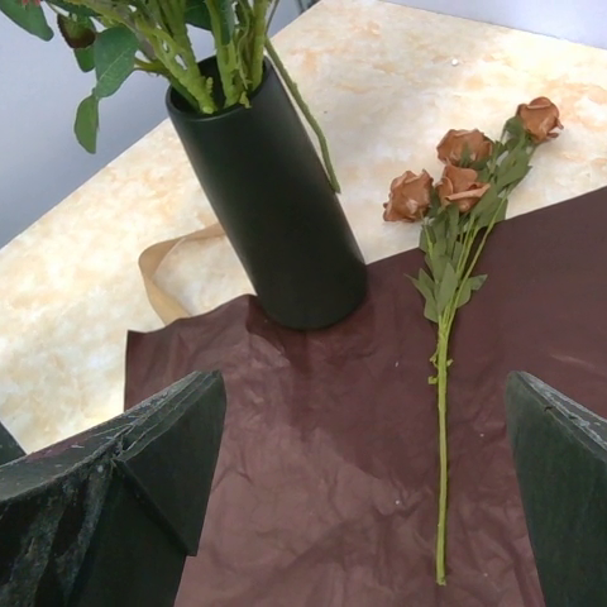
From the camera's view, is it false that the black vase is to the right of the gripper? Yes.
From the wrist camera's view, which side of the black vase faces away from the gripper: right or left? Left.
